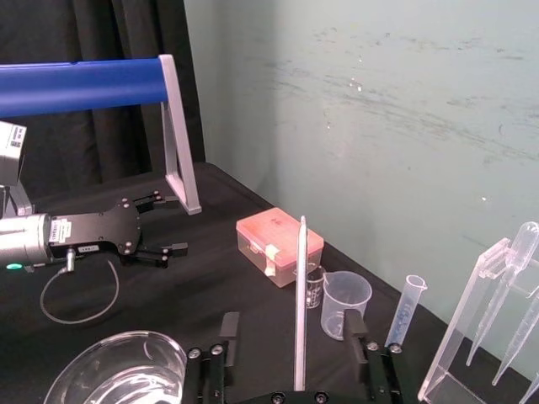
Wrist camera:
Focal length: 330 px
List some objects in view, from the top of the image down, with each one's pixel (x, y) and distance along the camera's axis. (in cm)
1. blue and white frame: [25, 89]; 46.2 cm
2. pink plastic box: [269, 238]; 49.2 cm
3. clear plastic pipette: [524, 246]; 23.5 cm
4. plastic graduated cylinder: [414, 285]; 30.3 cm
5. clear plastic beaker: [344, 290]; 41.8 cm
6. clear glass bowl: [133, 367]; 27.6 cm

